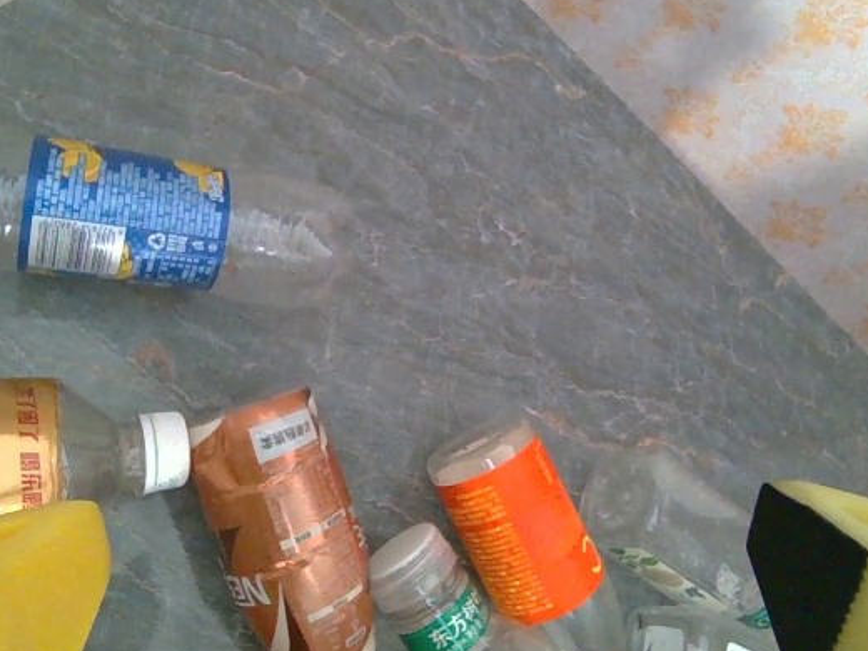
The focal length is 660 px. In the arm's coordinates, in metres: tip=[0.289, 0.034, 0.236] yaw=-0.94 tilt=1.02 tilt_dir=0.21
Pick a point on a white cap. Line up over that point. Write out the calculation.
White cap: at (167, 451)
Spot straight below the gripper: (132, 559)
Error right in the picture ≈ -0.002 m
Error up in the picture ≈ 0.036 m
Picture right, in the arm's axes = (cos(yaw), sin(yaw)) = (cos(-0.94), sin(-0.94)) = (0.590, -0.808)
Picture up, in the arm's axes = (-sin(yaw), cos(yaw)) = (0.808, 0.590)
Move = error right × picture right + error up × picture up = -0.002 × (0.590, -0.808) + 0.036 × (0.808, 0.590) = (0.028, 0.023) m
Goal = tip + move = (0.289, 0.034) + (0.028, 0.023) = (0.317, 0.057) m
Length of the move = √(0.028² + 0.023²) = 0.036 m
Lined up before moving (within 0.02 m)? 0.036 ≥ 0.02, so no
